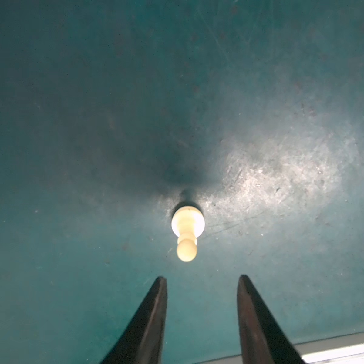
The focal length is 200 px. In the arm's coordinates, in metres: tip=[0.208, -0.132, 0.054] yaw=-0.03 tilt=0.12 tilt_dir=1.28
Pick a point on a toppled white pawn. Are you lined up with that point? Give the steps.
Toppled white pawn: pixel (187, 233)
Spot straight below the gripper: (199, 230)
Gap right in the image ≈ -0.007 m
Gap up in the image ≈ 0.010 m
Image right, in the arm's axes = (cos(yaw), sin(yaw)) = (cos(-0.03), sin(-0.03)) = (1.000, -0.030)
Image up, in the arm's axes = (-sin(yaw), cos(yaw)) = (0.030, 1.000)
Move = gap right * image right + gap up * image up = -0.007 * (1.000, -0.030) + 0.010 * (0.030, 1.000) = (-0.007, 0.010) m
Target = tip + move = (0.208, -0.132) + (-0.007, 0.010) = (0.201, -0.122) m
Length of the move = sqrt((-0.007)^2 + 0.010^2) = 0.012 m
Lined up (within 0.02 m)? 0.012 < 0.02, so yes
